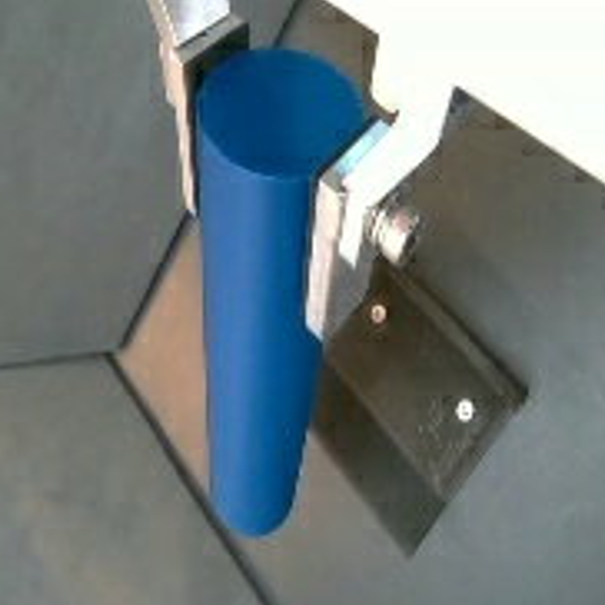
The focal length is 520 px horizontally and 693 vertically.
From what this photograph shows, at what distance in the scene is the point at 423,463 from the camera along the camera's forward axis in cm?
36.3

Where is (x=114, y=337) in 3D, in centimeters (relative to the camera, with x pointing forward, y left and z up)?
(47.7, 17.8, -2.5)

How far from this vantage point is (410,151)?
10.5 centimetres

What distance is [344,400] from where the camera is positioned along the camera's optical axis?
37.9cm

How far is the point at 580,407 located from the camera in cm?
33.4

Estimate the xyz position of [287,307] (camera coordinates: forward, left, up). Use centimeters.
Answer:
(14.1, 0.4, -0.1)

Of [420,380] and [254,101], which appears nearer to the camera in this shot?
[254,101]

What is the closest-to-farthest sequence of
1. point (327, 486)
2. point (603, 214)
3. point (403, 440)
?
point (603, 214)
point (403, 440)
point (327, 486)

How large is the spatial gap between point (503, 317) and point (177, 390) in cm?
26.8

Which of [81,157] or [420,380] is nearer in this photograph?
[420,380]

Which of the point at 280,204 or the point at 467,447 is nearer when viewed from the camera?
the point at 280,204

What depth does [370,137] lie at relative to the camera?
116mm

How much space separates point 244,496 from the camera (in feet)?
0.659

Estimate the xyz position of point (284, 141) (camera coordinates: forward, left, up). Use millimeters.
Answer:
(121, 4, 28)

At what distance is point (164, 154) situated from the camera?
43.2 cm

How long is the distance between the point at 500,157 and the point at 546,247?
0.174 ft

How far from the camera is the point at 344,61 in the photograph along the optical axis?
1.329 feet

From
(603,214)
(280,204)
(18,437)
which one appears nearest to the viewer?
(280,204)

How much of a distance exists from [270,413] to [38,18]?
0.344 m

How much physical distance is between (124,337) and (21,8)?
22.3 centimetres

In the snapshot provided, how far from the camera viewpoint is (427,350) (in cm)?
36.5

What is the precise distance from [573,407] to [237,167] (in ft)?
0.965

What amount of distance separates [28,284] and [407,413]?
33.6 centimetres
